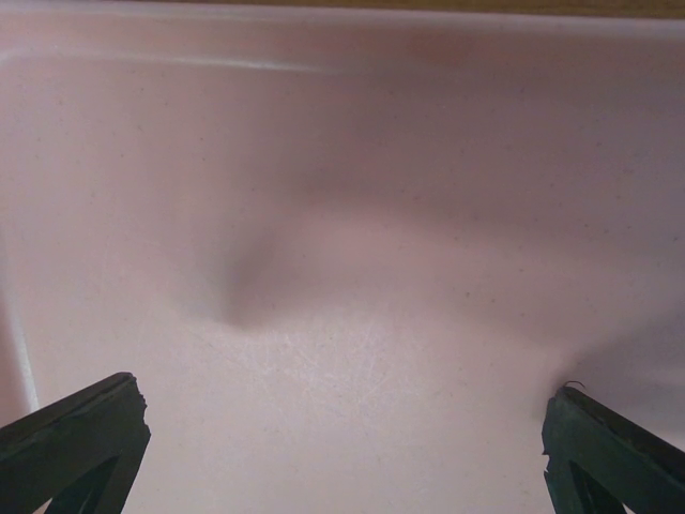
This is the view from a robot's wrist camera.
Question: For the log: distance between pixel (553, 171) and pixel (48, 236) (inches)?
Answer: They're about 5.1 in apart.

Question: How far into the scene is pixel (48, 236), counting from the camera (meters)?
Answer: It's 0.116 m away.

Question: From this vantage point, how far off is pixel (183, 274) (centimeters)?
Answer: Close to 11.0 cm.

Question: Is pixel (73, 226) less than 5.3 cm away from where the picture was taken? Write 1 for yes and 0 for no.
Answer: 0

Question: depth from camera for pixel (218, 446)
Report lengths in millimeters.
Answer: About 128 mm.

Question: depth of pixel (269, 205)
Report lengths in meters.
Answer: I'd estimate 0.098 m.

